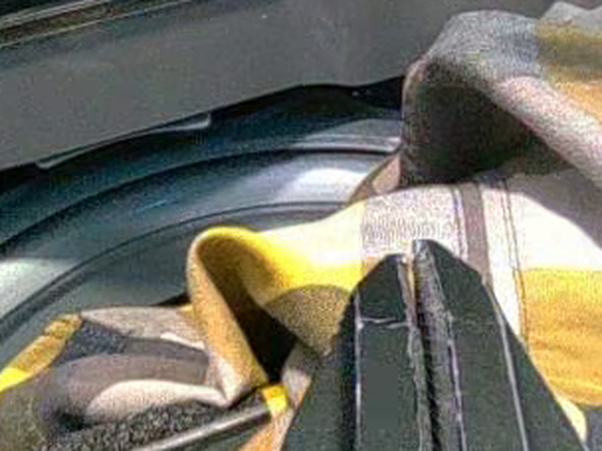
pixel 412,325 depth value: 3.4 inches.
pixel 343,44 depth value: 17.2 inches.
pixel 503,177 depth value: 5.7 inches.
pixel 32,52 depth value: 15.2 inches.
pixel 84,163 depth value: 18.2 inches.
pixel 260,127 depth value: 18.9 inches.
